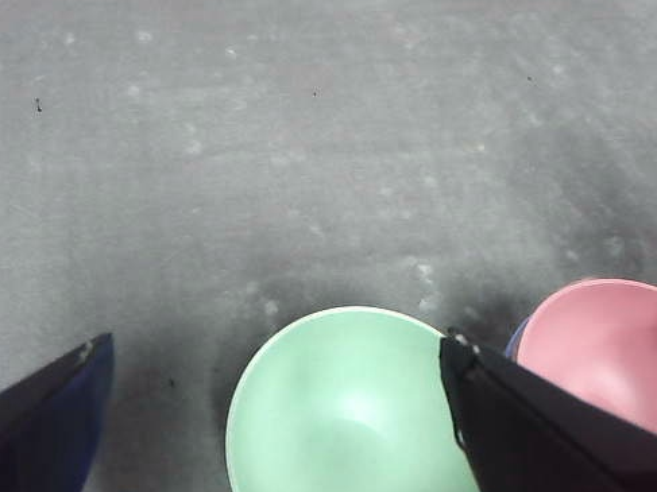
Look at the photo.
Query: so is the green bowl at (344, 458) left of the tool tip or what
(yes/no)
Result: no
Query: Along the approach direction, how far must the gripper still advance to reach the glossy pinkish-red bowl at (617, 341)?
Result: That'd be 0.221 m.
Query: Relative to my fingertips, how far to the side is the glossy pinkish-red bowl at (617, 341)?
Result: It comes to 0.212 m to the right.
Query: Quick check: fingertips to the green bowl at (344, 458), along the approach axis, how far?
Result: Approx. 0.183 m.
